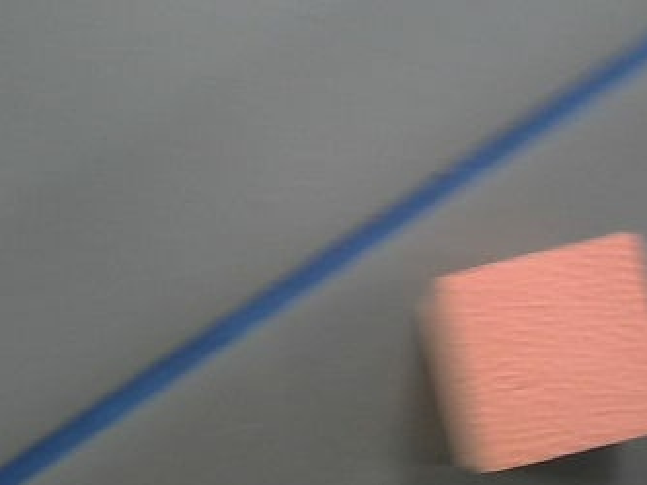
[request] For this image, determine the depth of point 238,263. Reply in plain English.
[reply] Point 238,263 appears at a camera distance of 33.3cm.
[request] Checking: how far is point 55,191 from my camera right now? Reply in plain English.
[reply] From where the picture was taken, point 55,191 is about 33.8cm away.
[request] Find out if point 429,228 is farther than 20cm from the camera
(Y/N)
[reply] Y.
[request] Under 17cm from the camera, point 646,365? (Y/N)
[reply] N.
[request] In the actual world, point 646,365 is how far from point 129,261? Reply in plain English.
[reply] A straight line from point 646,365 to point 129,261 would be 18.2cm long.
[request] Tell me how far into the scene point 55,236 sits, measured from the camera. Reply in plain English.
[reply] Point 55,236 is at a depth of 33.4cm.
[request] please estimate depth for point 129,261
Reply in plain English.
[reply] The z-distance from the camera to point 129,261 is 33.3cm.
